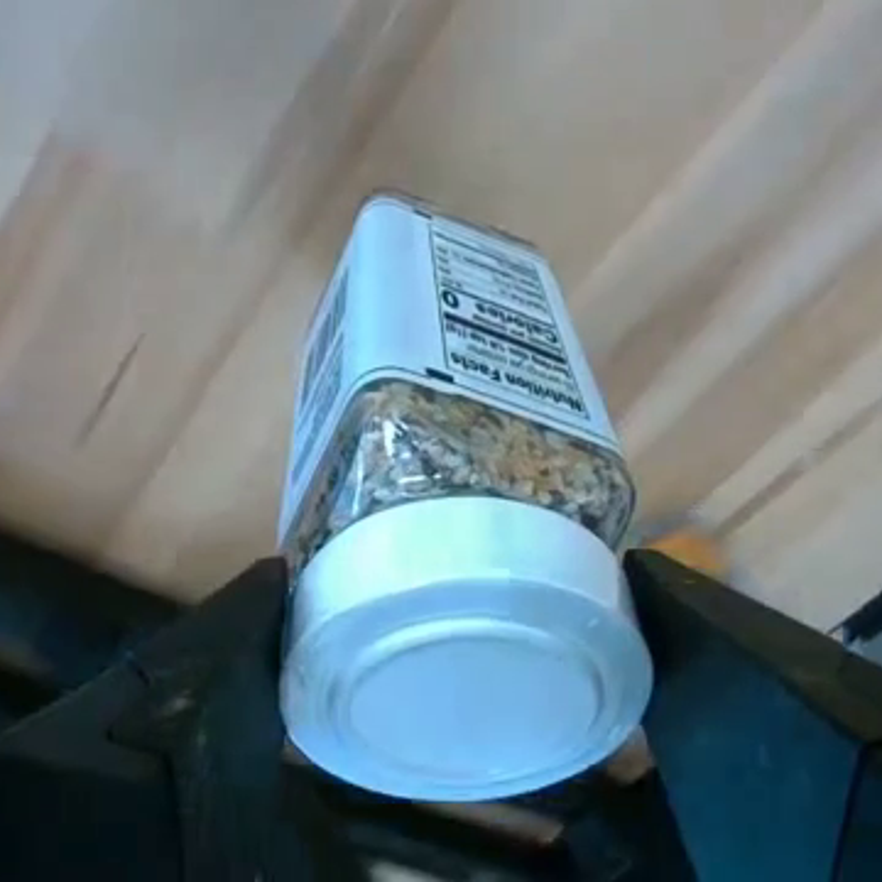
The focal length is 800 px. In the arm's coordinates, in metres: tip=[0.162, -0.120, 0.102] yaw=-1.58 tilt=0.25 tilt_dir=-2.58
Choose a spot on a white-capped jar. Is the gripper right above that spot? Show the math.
White-capped jar: at (466, 660)
Spot straight below the gripper: (450, 586)
Offset right in the picture: about -0.005 m (measured parallel to the ground, though from here the point appears right of the landing spot)
Offset up in the picture: about 0.017 m (measured parallel to the ground, though from here the point appears below the landing spot)
Picture right, in the arm's axes = (cos(yaw), sin(yaw)) = (cos(-1.58), sin(-1.58)) = (-0.009, -1.000)
Picture up, in the arm's axes = (-sin(yaw), cos(yaw)) = (1.000, -0.009)
Move = offset right * picture right + offset up * picture up = -0.005 * (-0.009, -1.000) + 0.017 * (1.000, -0.009) = (0.017, 0.005) m
Goal = tip + move = (0.162, -0.120) + (0.017, 0.005) = (0.179, -0.115) m
Length of the move = sqrt(0.017^2 + 0.005^2) = 0.018 m
Lined up (within 0.02 m)? 0.018 < 0.02, so yes
